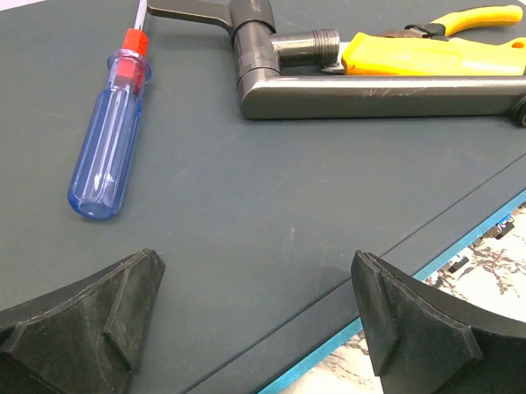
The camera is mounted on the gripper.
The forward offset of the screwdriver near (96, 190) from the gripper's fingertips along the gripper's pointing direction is 2.8 centimetres.
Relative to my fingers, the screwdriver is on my left.
